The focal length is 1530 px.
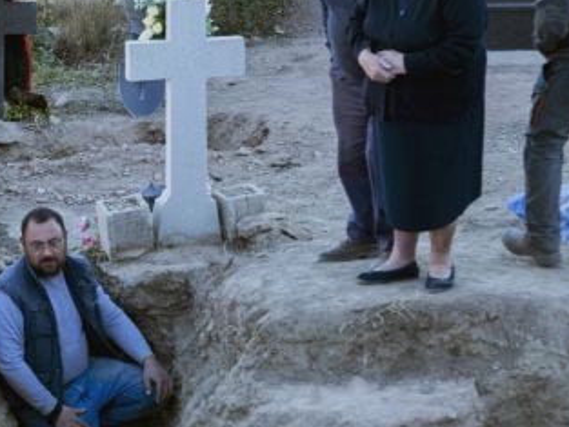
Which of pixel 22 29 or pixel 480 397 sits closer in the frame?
pixel 480 397

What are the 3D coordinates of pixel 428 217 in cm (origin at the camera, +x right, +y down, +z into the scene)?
(58, 1, 633)

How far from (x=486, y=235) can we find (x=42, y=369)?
2.23 metres

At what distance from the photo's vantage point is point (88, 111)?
10695mm

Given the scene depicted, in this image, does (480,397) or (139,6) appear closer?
(480,397)

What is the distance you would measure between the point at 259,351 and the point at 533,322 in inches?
44.5

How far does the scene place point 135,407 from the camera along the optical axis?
7181 mm

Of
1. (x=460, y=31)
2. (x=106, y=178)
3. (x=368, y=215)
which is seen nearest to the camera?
(x=460, y=31)

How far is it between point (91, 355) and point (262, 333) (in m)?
1.19

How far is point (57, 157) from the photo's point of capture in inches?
387

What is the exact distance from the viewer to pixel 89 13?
12.2 metres

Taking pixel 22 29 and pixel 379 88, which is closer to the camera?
pixel 379 88

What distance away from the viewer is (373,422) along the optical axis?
236 inches

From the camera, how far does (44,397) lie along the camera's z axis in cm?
686

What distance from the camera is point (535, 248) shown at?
6.87m

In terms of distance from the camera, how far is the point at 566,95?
21.0ft

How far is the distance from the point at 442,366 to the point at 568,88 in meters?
1.25

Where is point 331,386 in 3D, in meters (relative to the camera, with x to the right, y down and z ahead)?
(0.19, 0.71, 6.34)

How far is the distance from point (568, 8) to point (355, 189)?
52.0 inches

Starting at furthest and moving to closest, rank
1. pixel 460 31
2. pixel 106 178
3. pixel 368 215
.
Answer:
pixel 106 178, pixel 368 215, pixel 460 31

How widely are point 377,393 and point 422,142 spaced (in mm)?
1030

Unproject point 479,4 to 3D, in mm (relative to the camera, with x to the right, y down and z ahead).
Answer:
(746, -806, 5963)

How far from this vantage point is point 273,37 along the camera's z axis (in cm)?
1256
